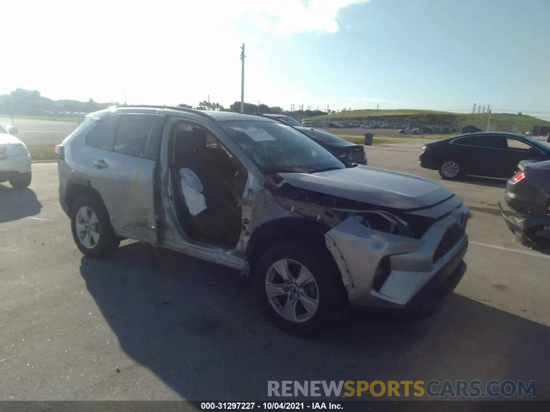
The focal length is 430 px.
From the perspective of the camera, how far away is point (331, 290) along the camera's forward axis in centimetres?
324

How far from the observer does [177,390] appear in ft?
9.49

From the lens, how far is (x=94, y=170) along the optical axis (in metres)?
5.07

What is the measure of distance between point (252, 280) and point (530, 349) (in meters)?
2.40

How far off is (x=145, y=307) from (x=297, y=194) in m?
1.85

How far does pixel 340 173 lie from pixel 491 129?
61832 millimetres

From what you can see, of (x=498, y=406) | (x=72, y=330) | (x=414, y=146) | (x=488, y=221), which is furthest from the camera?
(x=414, y=146)

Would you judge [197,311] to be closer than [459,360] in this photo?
No

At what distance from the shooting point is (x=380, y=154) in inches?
882

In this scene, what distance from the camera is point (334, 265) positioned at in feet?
10.8

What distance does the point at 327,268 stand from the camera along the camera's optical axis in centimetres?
326

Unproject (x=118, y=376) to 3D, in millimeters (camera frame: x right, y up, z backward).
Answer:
(-1101, -1198, -3029)

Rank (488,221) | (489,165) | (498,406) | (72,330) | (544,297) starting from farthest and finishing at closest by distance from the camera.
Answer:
(489,165)
(488,221)
(544,297)
(72,330)
(498,406)

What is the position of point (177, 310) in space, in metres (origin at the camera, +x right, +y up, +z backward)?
(-0.92, -0.98, -4.04)

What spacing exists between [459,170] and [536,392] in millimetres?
10915

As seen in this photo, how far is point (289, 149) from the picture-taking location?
455 cm

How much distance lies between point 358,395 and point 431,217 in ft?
4.69

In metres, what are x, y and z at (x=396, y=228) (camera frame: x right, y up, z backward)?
(0.91, -0.17, -3.22)

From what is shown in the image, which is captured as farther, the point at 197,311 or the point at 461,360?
the point at 197,311

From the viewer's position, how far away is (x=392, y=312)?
313cm

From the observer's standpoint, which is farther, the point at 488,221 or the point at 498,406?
the point at 488,221

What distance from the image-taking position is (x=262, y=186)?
3719 mm

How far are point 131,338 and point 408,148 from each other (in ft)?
89.6
